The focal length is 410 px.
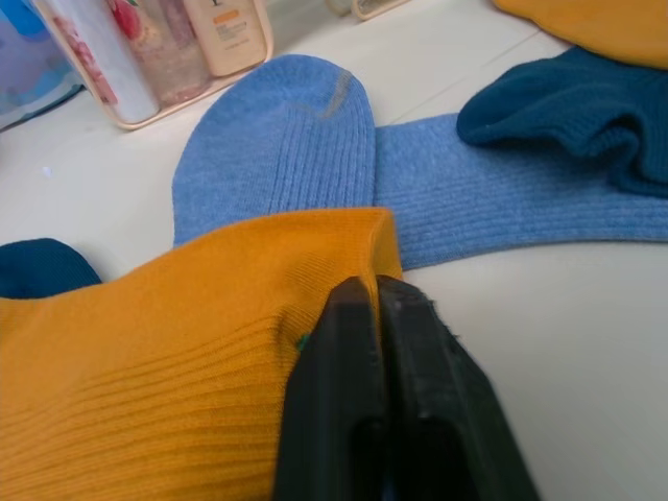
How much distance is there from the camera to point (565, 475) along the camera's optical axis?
0.255 feet

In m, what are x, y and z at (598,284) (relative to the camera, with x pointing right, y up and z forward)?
(0.067, -0.009, 0.104)

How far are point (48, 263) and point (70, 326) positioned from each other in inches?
1.58

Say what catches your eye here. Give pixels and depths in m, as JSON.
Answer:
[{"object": "ribbed mustard sock", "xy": [157, 343], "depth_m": 0.106}]

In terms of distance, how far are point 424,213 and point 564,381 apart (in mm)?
63

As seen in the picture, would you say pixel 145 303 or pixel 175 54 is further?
pixel 175 54

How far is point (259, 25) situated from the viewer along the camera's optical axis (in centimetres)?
26.0

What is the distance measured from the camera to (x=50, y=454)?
3.80 inches

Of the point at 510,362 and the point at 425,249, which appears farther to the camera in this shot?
the point at 425,249

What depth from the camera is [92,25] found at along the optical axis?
22.0 cm

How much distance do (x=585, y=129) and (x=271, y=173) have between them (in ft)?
0.325

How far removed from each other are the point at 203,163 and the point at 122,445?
0.355 ft

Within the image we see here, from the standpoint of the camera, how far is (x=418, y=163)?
152 millimetres

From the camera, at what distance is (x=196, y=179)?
0.160 meters

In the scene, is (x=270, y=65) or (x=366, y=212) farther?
(x=270, y=65)

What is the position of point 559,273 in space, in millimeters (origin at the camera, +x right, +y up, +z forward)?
(60, -7, 109)

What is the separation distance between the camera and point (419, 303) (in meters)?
0.080

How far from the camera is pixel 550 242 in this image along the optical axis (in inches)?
4.56
